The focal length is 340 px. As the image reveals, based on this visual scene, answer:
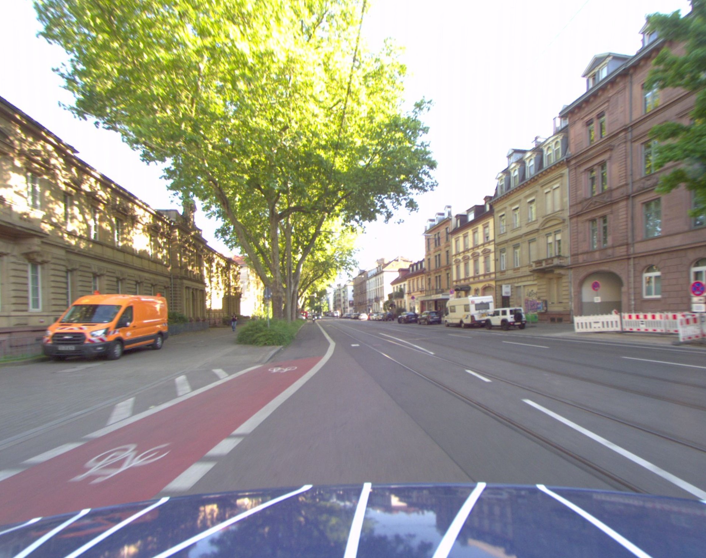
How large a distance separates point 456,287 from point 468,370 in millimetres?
35471

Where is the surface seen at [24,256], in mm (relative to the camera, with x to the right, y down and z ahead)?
(-13958, -885, 15237)

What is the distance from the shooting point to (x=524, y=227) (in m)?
31.6

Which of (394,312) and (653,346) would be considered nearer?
(653,346)

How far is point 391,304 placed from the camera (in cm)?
7570

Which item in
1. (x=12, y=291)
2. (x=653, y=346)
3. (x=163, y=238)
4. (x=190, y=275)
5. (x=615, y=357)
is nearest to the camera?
(x=615, y=357)

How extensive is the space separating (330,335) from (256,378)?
15.4 metres

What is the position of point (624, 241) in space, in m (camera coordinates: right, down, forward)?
(17.58, -2.37, 21.33)

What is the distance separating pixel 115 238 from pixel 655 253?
34263 mm

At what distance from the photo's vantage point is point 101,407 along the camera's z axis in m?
6.63

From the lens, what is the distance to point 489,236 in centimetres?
3763

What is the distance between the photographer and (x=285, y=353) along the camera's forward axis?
1461cm

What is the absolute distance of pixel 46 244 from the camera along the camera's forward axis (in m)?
16.7

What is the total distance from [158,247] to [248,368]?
24.1 m

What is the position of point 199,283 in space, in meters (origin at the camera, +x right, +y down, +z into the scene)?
(-16.52, 0.60, 37.51)

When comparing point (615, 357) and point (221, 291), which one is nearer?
point (615, 357)

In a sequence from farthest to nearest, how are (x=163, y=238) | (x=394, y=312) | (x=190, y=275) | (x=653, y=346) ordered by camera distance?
(x=394, y=312), (x=190, y=275), (x=163, y=238), (x=653, y=346)

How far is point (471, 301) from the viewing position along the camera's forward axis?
28.7m

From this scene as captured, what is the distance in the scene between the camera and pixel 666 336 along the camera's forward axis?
50.2 feet

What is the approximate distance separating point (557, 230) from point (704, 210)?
1602 centimetres

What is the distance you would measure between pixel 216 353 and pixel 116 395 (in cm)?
724

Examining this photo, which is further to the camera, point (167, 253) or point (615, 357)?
point (167, 253)

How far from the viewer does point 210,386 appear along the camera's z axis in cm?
822
